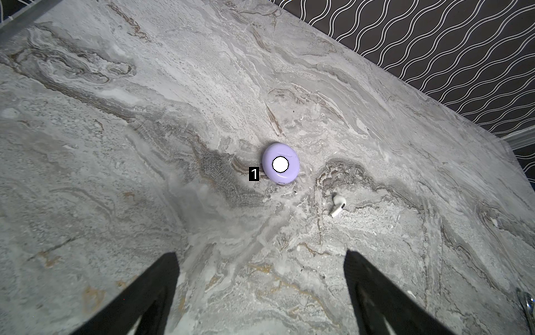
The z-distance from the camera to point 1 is 9 inches.
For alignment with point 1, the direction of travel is right.
